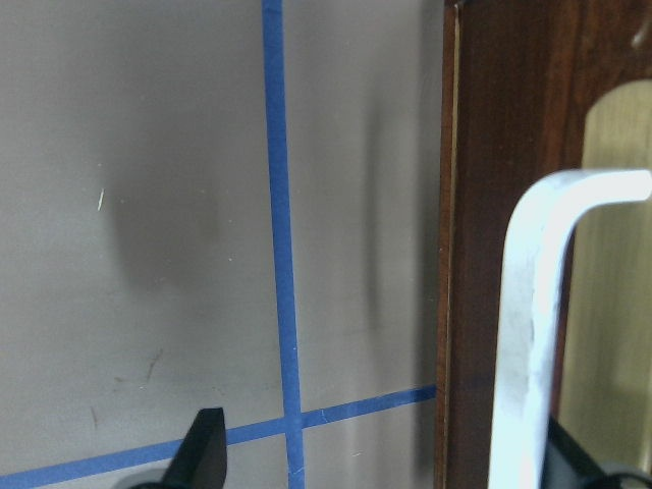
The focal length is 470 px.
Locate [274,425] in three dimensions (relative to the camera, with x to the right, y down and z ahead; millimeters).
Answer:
(-31, 102, 271)

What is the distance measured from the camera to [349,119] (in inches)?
9.93

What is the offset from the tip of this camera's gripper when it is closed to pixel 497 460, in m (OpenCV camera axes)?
(0.038, 0.006, -0.020)

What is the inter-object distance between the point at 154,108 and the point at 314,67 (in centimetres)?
8.1

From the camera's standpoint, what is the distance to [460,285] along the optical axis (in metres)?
0.265

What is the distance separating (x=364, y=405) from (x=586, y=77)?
0.210 meters

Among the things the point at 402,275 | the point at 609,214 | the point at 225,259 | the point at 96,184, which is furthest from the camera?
the point at 402,275

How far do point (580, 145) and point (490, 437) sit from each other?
0.525 ft

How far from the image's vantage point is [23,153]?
0.675 feet

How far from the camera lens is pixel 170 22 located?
0.707 ft

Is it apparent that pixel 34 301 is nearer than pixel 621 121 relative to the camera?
No

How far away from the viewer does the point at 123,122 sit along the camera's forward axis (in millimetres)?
216

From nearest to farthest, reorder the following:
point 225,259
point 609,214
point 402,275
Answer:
point 609,214 < point 225,259 < point 402,275

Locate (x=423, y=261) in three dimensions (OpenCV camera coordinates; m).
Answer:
(0.057, 0.009, 0.284)

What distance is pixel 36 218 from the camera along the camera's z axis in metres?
0.212

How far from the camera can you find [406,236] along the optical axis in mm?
277

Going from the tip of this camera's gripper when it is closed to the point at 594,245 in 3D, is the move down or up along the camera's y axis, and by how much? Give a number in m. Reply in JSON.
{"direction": "up", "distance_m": 0.058}

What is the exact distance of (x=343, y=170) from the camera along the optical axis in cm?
25.6

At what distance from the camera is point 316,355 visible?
27.1 centimetres

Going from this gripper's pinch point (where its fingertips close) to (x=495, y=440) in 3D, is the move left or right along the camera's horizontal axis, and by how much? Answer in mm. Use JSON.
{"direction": "right", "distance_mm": 37}

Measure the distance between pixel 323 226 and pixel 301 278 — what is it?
0.031 m

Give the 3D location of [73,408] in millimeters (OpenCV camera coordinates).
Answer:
(-126, 80, 232)

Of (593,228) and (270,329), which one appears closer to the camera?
(593,228)

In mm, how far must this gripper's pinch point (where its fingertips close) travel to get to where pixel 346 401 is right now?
129

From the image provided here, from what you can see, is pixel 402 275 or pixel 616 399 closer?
pixel 616 399

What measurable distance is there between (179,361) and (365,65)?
7.20 inches

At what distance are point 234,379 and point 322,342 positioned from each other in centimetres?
5.2
